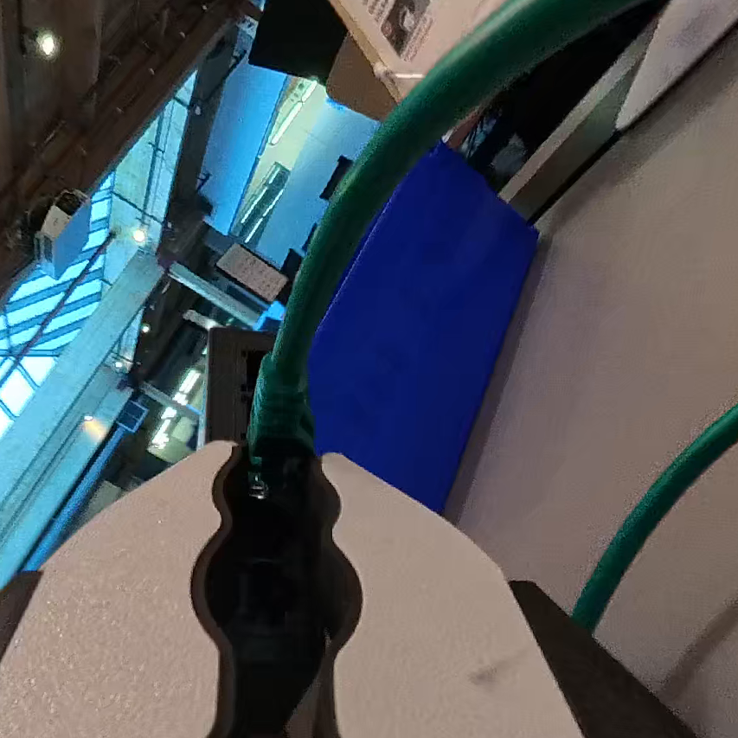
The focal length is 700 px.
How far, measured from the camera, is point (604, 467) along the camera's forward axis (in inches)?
9.90

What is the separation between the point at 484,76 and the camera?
0.270 feet

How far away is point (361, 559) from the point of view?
0.10m

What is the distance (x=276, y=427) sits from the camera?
0.412 feet

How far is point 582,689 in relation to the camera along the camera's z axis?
0.250 feet

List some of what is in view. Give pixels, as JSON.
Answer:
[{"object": "smooth green cord", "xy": [481, 58]}]

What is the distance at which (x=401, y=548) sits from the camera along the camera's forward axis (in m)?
0.10
